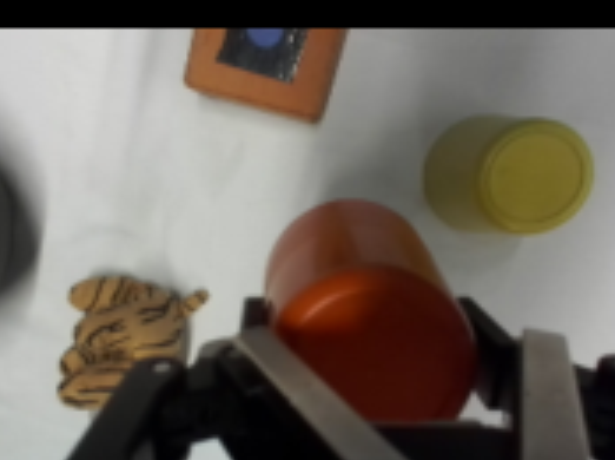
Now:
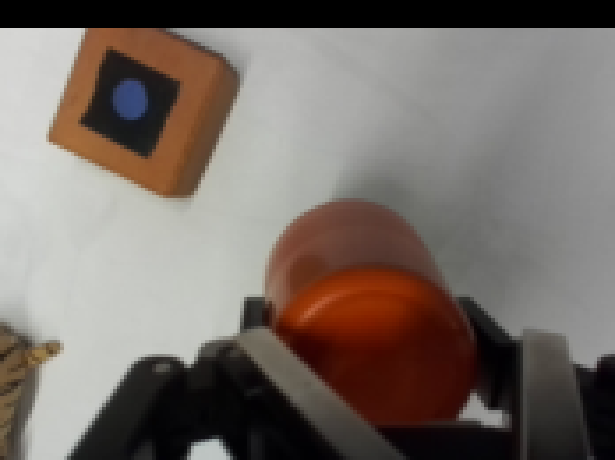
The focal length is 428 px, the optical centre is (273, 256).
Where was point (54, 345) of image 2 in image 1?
[204, 292]
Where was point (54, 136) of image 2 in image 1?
[189, 79]
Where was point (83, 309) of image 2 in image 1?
[225, 254]
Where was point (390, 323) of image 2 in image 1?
moved
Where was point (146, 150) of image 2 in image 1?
[288, 75]
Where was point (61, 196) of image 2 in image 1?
[188, 147]
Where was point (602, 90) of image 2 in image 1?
out of view
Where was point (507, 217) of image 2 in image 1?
out of view
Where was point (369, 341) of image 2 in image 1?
moved
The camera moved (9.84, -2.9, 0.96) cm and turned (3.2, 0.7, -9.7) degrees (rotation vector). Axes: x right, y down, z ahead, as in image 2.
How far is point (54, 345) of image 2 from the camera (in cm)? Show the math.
In image 1: (204, 292)
Lens distortion: small
Corrected for the turn = (204, 292) rotated by (-3.2, -0.7, 9.7) degrees = (191, 303)
Parallax in x = 191 - 54 = 137 px
Pixels from centre = 191 - 273 = -82 px
Depth = (focal length · move right - pixels from centre · move ahead) / parallax = (428 · 9.84 - (-82) · 0.96) / 137 = (4211.52 - (-78.72)) / 137 = 4290.24 / 137 = 31.3 cm
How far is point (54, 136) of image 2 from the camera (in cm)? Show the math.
In image 1: (189, 79)
Lens distortion: small
Corrected for the turn = (189, 79) rotated by (-3.2, -0.7, 9.7) degrees = (214, 94)
Parallax in x = 214 - 54 = 160 px
Pixels from centre = 214 - 273 = -59 px
Depth = (focal length · move right - pixels from centre · move ahead) / parallax = (428 · 9.84 - (-59) · 0.96) / 160 = (4211.52 - (-56.64)) / 160 = 4268.16 / 160 = 26.7 cm
